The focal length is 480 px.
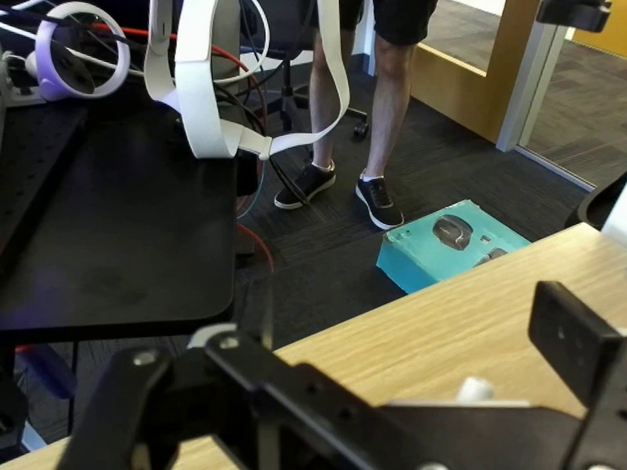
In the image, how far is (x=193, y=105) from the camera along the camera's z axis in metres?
0.382

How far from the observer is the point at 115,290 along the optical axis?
323 millimetres

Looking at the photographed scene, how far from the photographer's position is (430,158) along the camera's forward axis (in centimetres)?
199.2

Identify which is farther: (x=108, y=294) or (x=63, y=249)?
(x=63, y=249)

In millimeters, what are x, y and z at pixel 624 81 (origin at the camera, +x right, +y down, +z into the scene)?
(1675, -830, 2586)

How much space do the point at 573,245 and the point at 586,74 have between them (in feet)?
8.974

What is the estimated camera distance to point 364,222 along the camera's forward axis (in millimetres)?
1639

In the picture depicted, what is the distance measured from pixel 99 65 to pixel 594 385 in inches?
22.40

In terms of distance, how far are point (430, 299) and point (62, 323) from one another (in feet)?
0.795

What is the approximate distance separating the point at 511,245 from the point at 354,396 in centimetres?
60.2

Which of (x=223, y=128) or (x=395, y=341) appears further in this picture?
(x=223, y=128)

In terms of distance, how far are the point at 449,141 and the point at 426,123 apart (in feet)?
0.560

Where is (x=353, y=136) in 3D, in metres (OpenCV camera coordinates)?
(0.174, -0.427, 2.081)

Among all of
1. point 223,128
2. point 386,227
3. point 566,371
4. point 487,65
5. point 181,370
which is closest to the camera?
point 181,370

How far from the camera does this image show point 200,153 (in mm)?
417

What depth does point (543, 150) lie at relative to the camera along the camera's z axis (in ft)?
6.513

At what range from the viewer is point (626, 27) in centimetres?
259.2

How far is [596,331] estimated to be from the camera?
0.413ft

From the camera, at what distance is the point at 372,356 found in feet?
0.972

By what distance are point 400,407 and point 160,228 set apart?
1.020 feet

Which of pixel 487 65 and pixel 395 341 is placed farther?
pixel 487 65

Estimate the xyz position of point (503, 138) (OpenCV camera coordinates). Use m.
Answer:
(0.803, -0.407, 2.022)

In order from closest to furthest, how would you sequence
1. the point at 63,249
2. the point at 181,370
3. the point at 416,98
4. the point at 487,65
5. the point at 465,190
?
1. the point at 181,370
2. the point at 63,249
3. the point at 465,190
4. the point at 487,65
5. the point at 416,98
